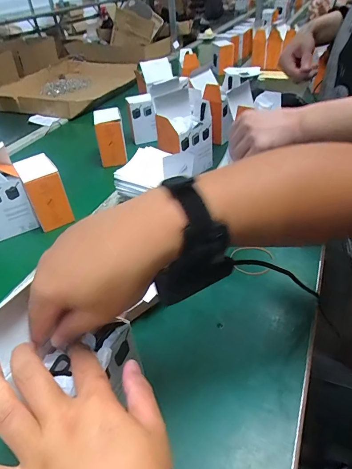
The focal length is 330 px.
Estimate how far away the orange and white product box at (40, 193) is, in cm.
64.9
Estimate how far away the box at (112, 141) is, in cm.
83.3
